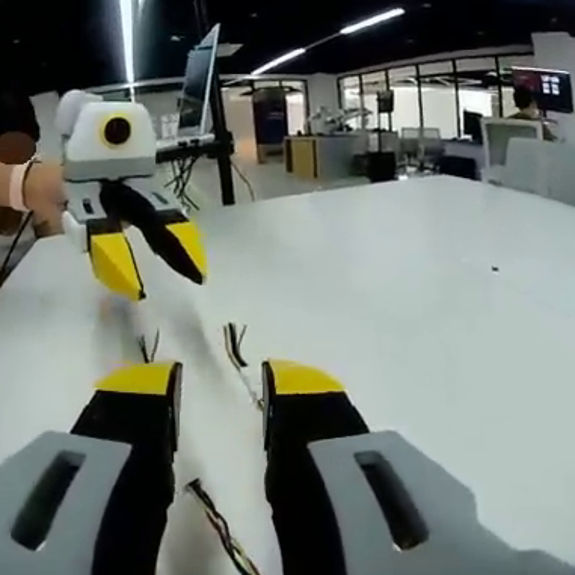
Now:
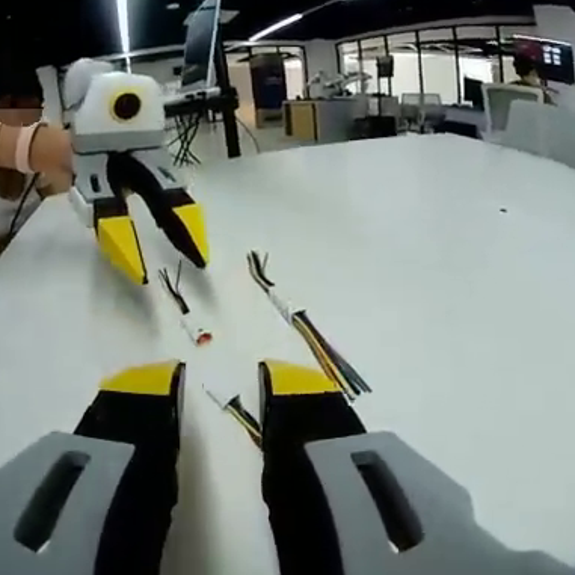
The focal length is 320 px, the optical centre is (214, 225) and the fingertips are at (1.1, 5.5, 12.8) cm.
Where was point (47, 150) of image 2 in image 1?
[41, 186]
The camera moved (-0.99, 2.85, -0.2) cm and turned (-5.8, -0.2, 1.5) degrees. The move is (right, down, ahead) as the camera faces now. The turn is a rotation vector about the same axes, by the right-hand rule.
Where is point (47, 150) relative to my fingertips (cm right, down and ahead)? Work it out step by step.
In image 1: (41, 186)
Lens distortion: too large to triangulate
Estimated depth: about 27.3 cm
Right of the camera: about -16.2 cm
Down from the camera: about -7.3 cm
Offset = (right, down, depth) - fingertips = (-16.2, -7.3, 27.3) - (1.1, 5.5, 12.8) = (-17.3, -12.8, 14.5) cm
Would closing now pinch that exact spot? no
